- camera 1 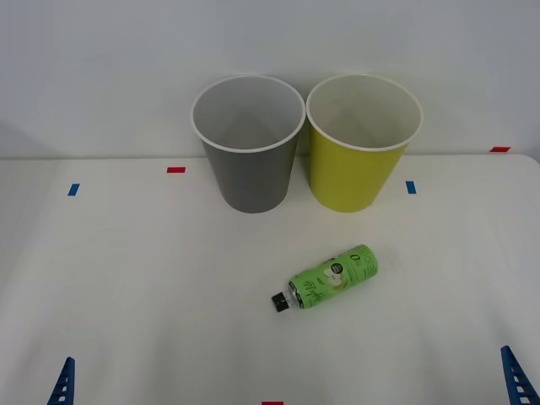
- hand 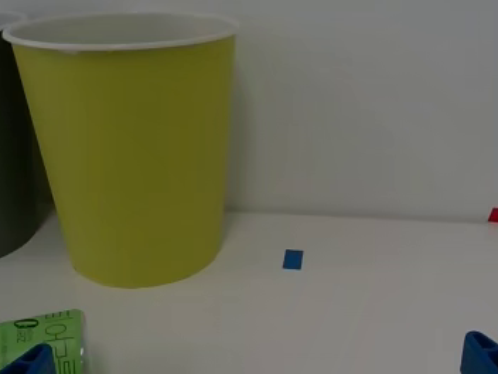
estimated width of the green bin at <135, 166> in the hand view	16.8 cm
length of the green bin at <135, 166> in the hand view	28.5 cm
